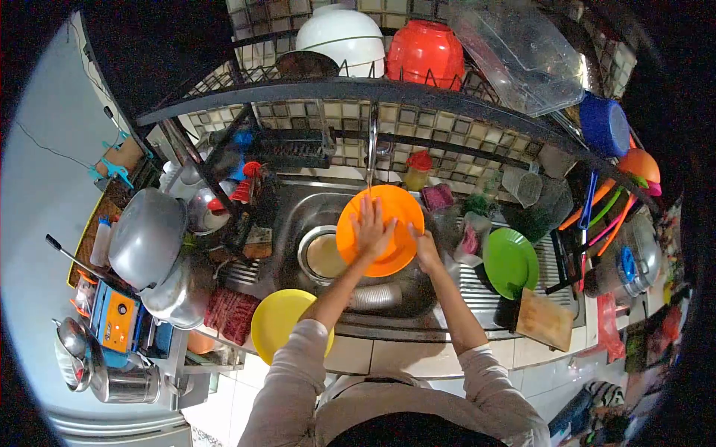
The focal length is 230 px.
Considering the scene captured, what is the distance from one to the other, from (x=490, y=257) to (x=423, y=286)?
0.693ft

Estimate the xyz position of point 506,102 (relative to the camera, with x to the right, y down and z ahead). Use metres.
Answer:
(0.163, -0.132, 0.167)

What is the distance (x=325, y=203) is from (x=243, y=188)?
0.364 metres

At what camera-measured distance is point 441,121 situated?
0.528m

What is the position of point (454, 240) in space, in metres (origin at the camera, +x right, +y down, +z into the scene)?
(0.309, 0.031, 0.621)

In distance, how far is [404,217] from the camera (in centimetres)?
51.6

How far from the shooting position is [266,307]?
45.9 cm

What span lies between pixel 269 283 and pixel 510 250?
700mm

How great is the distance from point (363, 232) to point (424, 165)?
314mm

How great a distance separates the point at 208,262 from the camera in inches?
21.99

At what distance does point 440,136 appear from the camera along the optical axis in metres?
0.568

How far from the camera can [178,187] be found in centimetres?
57.9

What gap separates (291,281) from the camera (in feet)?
2.023

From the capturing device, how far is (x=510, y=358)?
0.429 m

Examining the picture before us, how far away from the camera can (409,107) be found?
51.4 cm

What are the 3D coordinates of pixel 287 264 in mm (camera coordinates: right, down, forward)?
(-175, 99, 640)
